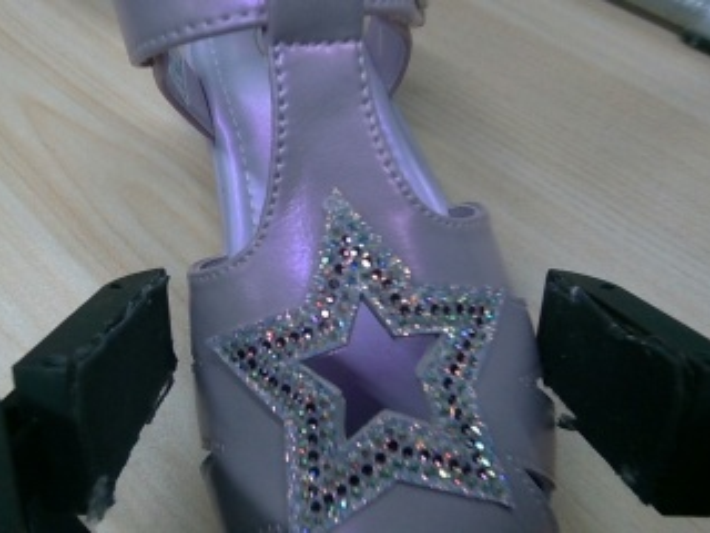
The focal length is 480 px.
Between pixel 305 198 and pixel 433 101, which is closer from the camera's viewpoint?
pixel 305 198

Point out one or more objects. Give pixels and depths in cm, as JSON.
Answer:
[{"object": "sandal", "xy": [358, 367], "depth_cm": 7.5}]

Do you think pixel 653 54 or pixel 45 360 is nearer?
pixel 45 360

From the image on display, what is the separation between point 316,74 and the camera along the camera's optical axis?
8.2cm

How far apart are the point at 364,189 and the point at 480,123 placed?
0.076 metres

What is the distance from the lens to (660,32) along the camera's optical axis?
0.539 feet

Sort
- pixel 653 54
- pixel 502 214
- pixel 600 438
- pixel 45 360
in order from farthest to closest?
1. pixel 653 54
2. pixel 502 214
3. pixel 600 438
4. pixel 45 360

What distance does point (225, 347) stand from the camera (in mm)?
76

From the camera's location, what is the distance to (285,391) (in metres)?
0.073

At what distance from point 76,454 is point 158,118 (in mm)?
113

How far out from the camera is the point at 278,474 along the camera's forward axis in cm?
6.9

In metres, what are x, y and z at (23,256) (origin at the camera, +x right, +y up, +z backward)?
(-0.091, 0.003, -0.124)

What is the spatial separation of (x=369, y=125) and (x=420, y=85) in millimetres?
78

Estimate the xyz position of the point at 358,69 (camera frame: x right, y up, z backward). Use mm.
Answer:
(0, 34, -84)

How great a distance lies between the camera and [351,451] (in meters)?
0.071

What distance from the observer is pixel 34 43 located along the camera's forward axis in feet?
0.502

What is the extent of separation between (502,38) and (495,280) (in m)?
0.110

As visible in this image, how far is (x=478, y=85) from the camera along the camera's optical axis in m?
0.153
